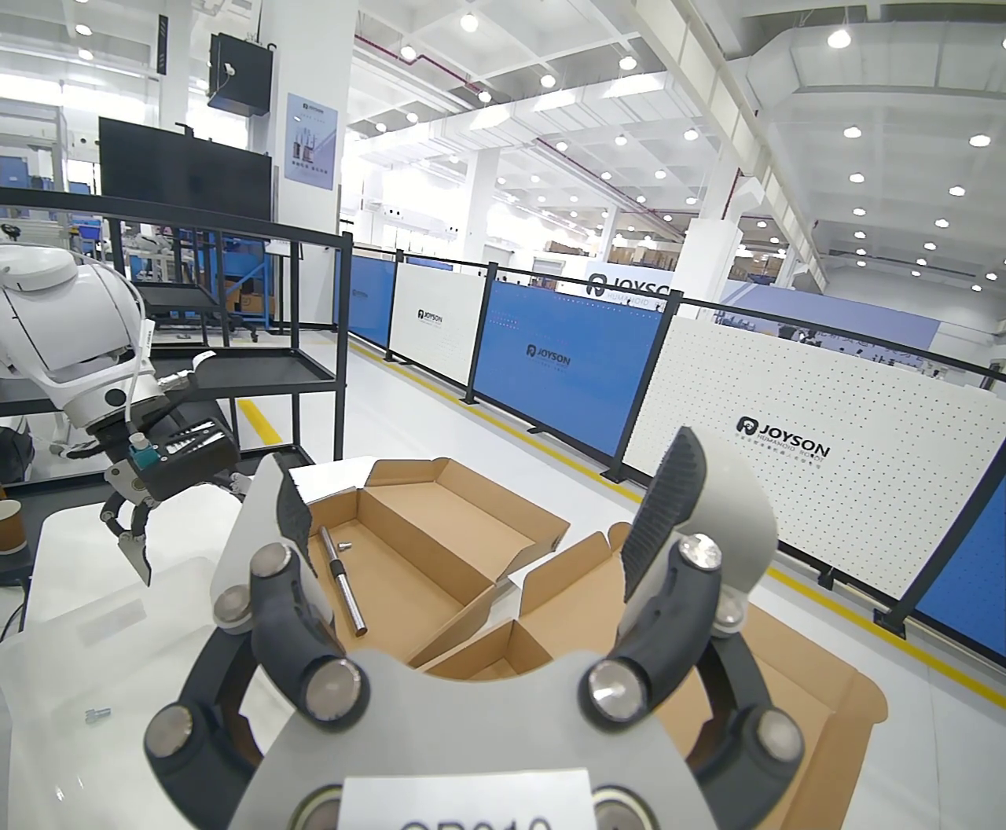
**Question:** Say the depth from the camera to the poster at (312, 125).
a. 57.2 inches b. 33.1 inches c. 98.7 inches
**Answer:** c

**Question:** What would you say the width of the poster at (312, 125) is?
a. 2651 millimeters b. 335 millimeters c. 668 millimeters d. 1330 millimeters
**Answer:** b

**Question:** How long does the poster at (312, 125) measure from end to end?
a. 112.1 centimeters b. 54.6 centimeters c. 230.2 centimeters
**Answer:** b

